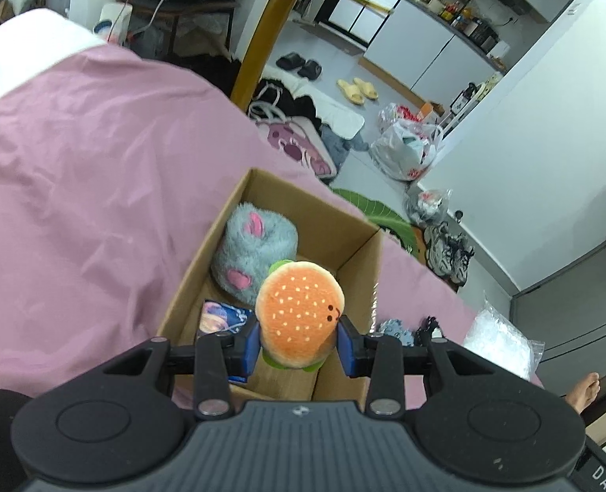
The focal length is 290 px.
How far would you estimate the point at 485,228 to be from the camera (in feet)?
3.958

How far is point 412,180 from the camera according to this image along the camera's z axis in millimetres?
1318

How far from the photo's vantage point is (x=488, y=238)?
1.227 meters

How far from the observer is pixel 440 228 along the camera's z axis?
110.8 centimetres

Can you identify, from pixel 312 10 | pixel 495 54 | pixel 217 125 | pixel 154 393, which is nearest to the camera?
pixel 154 393

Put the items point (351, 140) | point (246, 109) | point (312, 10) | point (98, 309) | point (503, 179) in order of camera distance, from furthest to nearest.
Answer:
point (312, 10)
point (351, 140)
point (503, 179)
point (246, 109)
point (98, 309)

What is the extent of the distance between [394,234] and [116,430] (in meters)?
1.127

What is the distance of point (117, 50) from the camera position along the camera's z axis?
1.209 feet

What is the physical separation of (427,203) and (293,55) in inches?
43.76

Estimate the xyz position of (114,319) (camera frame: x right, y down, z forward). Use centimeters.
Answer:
(-16.9, 6.5, 21.7)

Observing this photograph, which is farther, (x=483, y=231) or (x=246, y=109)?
(x=483, y=231)

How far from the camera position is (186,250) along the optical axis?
286 mm

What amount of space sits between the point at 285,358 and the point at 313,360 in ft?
0.042

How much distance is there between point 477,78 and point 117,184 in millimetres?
2264

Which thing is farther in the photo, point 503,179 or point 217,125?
point 503,179

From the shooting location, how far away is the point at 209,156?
35.5 centimetres

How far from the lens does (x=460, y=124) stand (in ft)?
3.632

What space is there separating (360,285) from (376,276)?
0.080 feet

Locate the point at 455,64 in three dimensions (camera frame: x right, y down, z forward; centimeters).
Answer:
(110.1, -131.2, 158.8)

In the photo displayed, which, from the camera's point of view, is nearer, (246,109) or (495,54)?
(246,109)

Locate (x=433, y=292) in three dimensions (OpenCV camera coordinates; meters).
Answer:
(0.195, 0.069, 0.403)

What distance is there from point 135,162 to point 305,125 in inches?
33.70

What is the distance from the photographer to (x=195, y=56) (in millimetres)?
952
